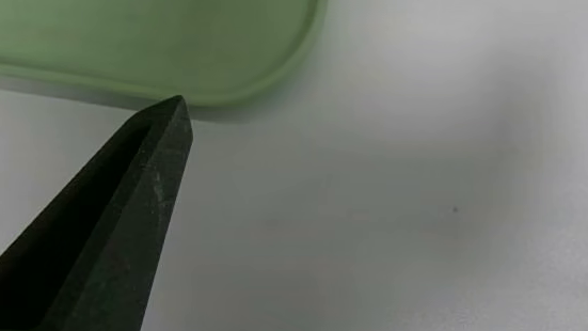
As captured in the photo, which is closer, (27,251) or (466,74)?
(27,251)

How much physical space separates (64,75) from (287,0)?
7.3 cm

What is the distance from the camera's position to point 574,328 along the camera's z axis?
0.20 meters

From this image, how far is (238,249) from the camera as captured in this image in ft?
0.71

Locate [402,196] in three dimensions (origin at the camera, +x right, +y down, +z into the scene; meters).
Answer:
(0.034, 0.010, 0.212)

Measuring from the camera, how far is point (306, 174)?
0.22 metres

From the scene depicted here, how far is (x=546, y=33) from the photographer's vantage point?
20.9 centimetres

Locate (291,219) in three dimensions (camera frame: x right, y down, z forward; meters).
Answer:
(0.000, 0.017, 0.216)

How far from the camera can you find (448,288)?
8.15 inches

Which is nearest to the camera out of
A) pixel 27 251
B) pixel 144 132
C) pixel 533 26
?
pixel 27 251

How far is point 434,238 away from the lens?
0.21 meters

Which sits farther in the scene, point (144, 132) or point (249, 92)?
point (249, 92)

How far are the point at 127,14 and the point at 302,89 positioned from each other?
0.06 metres

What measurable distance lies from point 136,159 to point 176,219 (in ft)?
0.40

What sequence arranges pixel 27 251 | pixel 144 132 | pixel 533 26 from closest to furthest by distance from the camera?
pixel 27 251
pixel 144 132
pixel 533 26

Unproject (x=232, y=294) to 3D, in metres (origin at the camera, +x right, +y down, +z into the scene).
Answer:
(-0.018, 0.039, 0.217)

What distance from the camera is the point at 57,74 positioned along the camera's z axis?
0.738 ft

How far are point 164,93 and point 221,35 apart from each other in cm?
2.5

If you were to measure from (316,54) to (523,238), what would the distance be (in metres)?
0.09

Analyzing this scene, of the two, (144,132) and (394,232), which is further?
(394,232)

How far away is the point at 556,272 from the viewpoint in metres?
0.20

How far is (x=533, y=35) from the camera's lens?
8.26 inches

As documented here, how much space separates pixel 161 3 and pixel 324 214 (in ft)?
0.28
